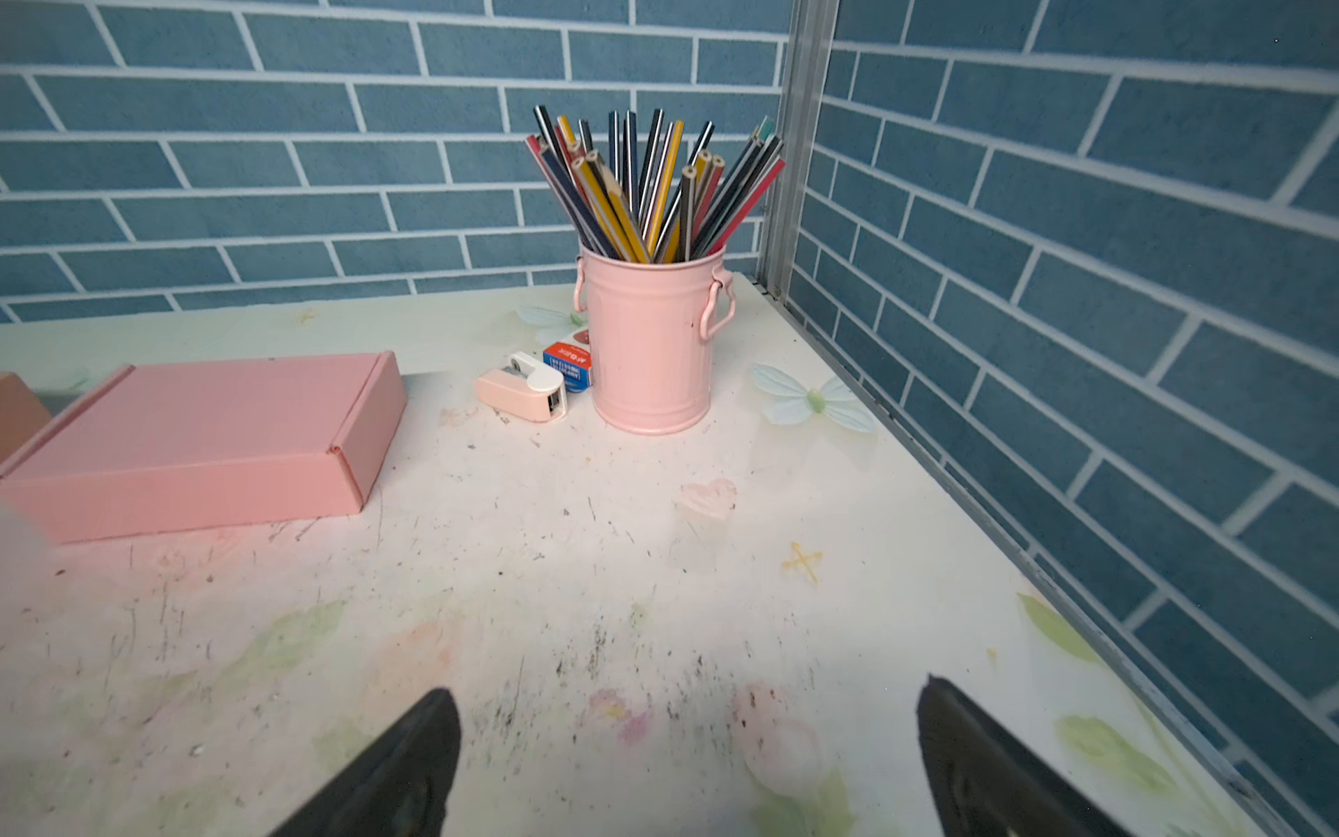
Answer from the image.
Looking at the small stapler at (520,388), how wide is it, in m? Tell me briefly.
Edge to edge, the small stapler at (520,388) spans 0.062 m.
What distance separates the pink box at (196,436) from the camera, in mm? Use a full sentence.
Along the camera's viewing axis, the pink box at (196,436) is 261 mm out.
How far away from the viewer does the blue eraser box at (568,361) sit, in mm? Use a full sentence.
From the lens, the blue eraser box at (568,361) is about 384 mm away.
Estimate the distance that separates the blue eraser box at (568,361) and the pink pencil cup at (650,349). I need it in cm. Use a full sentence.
Between the blue eraser box at (568,361) and the pink pencil cup at (650,349), the distance is 10.6 cm.
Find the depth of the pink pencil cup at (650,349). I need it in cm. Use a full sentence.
The pink pencil cup at (650,349) lies at roughly 30.7 cm from the camera.
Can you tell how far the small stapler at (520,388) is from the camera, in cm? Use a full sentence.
Measured from the camera, the small stapler at (520,388) is 33.8 cm away.
